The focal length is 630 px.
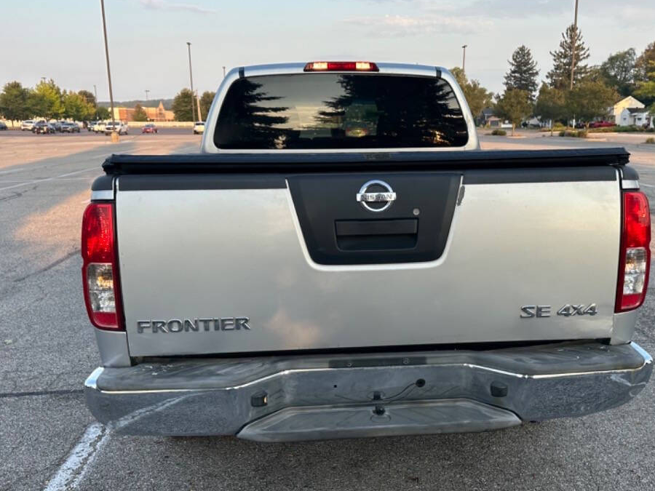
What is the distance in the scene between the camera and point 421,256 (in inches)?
99.8

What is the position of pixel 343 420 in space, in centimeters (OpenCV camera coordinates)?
(6, 69, 249)

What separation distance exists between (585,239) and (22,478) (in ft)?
9.66

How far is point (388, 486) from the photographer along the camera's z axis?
10.0 feet

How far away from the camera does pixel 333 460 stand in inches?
131

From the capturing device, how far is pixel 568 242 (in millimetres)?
2542

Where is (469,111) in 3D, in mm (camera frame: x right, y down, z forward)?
(1001, -943, 4473)

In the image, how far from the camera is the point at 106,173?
8.27ft

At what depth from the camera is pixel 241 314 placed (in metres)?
2.53

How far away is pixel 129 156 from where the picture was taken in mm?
2451

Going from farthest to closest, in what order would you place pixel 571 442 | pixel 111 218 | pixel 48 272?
pixel 48 272, pixel 571 442, pixel 111 218

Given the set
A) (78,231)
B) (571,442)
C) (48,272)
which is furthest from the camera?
(78,231)

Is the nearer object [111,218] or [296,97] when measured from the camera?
[111,218]

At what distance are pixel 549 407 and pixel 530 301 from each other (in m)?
0.44

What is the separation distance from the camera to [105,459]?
3.40 metres

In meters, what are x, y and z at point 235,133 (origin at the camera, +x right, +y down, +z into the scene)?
(-0.60, -0.74, 4.31)

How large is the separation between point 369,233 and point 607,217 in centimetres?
98

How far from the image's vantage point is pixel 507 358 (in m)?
2.55

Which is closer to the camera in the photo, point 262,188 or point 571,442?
point 262,188

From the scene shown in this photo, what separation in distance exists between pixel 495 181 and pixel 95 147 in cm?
3830

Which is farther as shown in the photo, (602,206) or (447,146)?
(447,146)

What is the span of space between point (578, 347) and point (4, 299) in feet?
18.7

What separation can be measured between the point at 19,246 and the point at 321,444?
6.92 m
